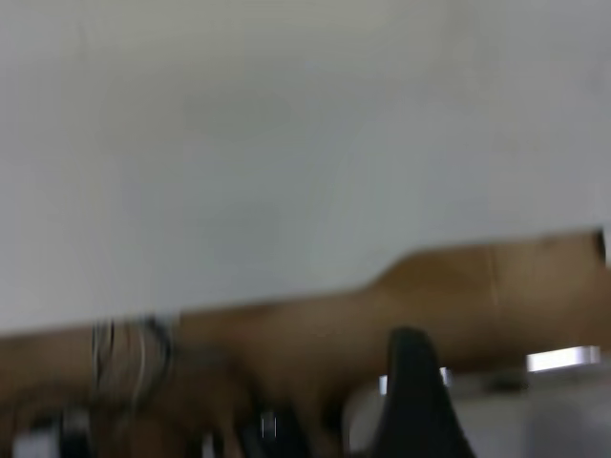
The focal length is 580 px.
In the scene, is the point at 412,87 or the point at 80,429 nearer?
the point at 80,429

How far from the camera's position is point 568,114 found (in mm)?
465

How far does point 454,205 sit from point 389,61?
12.5cm

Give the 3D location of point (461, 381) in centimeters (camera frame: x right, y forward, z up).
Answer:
(11.1, 43.5, -10.8)

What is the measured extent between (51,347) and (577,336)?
38.7 centimetres

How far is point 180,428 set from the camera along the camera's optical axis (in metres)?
0.420

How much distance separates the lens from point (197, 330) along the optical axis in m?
0.429

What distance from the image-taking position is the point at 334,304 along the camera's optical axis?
1.435 ft

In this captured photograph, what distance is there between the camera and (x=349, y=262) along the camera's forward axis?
0.442 meters

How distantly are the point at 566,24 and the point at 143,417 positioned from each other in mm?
446

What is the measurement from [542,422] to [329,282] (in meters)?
0.187

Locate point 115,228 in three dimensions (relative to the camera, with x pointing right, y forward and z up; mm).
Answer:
(-145, 435, 6)

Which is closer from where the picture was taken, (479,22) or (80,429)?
(80,429)

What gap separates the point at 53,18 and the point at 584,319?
1.527 feet

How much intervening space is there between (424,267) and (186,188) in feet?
0.623

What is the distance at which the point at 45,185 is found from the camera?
0.436 metres

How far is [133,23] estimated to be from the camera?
0.456 meters

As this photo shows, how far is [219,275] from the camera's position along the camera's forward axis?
0.435 m

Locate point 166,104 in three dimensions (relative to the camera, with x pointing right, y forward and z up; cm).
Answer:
(-11.1, 44.8, 10.1)

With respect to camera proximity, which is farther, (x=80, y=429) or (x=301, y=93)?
(x=301, y=93)

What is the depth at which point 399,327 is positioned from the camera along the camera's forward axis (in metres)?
0.438
